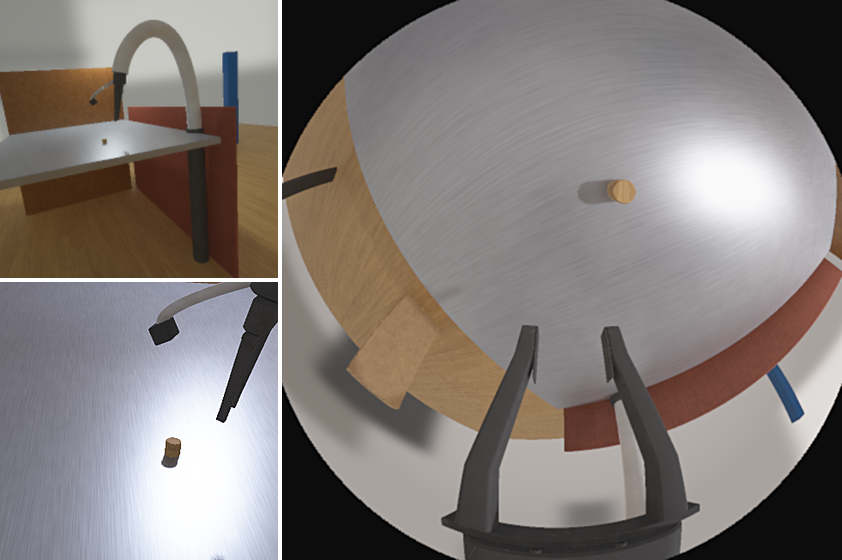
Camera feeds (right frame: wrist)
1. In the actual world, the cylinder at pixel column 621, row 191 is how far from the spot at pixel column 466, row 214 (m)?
Somewhere around 0.162 metres.
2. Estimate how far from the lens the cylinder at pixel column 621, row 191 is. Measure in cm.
Looks like 14.8 centimetres.
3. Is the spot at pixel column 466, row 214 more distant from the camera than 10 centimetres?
Yes
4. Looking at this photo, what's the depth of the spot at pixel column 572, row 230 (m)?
Looks like 0.190 metres.
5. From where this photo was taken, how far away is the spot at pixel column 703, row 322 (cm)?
26.8 centimetres.
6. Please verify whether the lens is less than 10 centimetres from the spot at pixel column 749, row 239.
No
